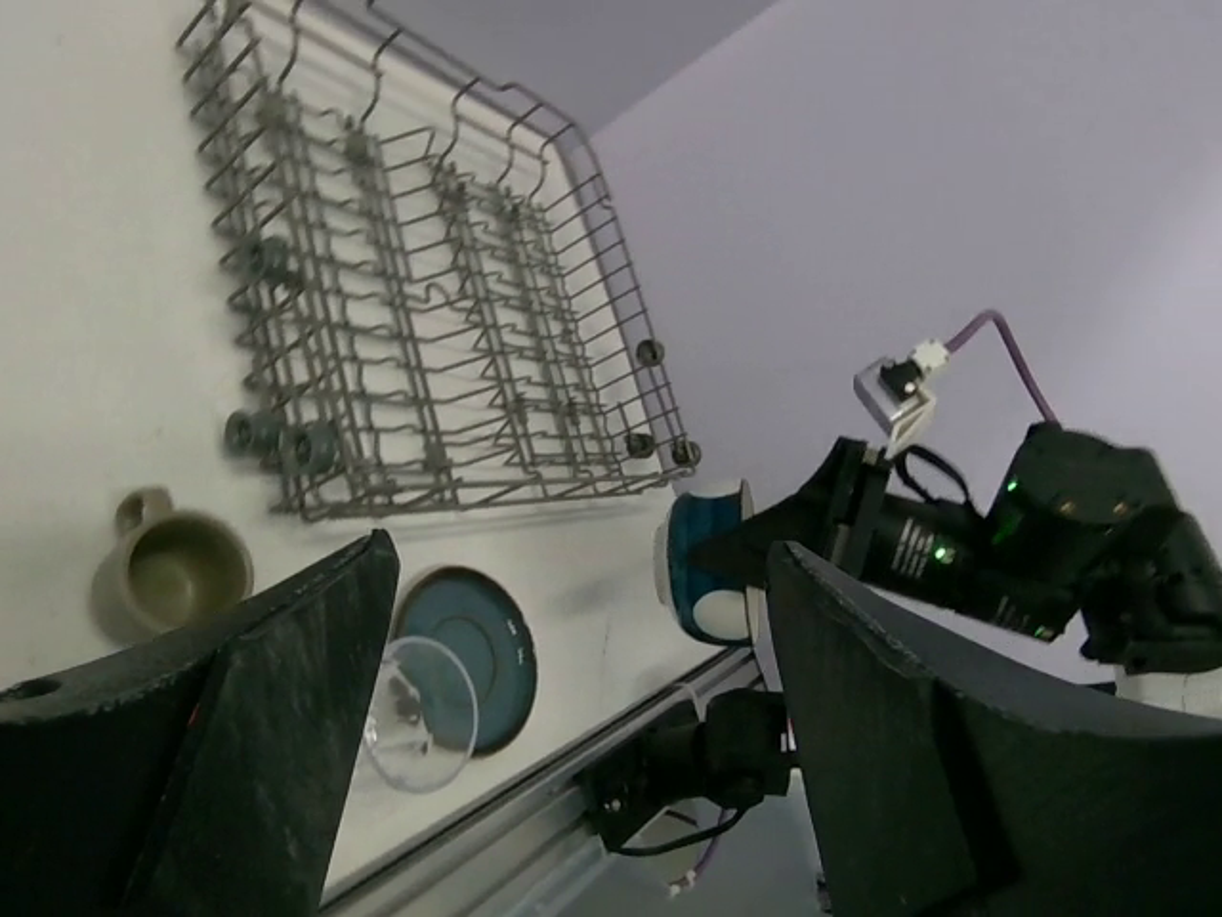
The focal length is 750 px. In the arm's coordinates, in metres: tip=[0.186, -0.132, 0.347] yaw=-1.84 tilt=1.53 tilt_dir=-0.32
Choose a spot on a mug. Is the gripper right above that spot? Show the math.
Mug: at (176, 572)
Where the gripper would land: left of the image
Gap right in the image ~ 0.042 m
Gap up in the image ~ 0.114 m
Image right, in the arm's axes = (cos(yaw), sin(yaw)) = (cos(-1.84), sin(-1.84)) = (-0.266, -0.964)
Image up, in the arm's axes = (-sin(yaw), cos(yaw)) = (0.964, -0.266)
Move = gap right * image right + gap up * image up = 0.042 * (-0.266, -0.964) + 0.114 * (0.964, -0.266) = (0.099, -0.071) m
Goal = tip + move = (0.186, -0.132) + (0.099, -0.071) = (0.285, -0.203) m
Length of the move = sqrt(0.099**2 + (-0.071)**2) = 0.122 m
Lined up (within 0.02 m)? 0.122 >= 0.02, so no
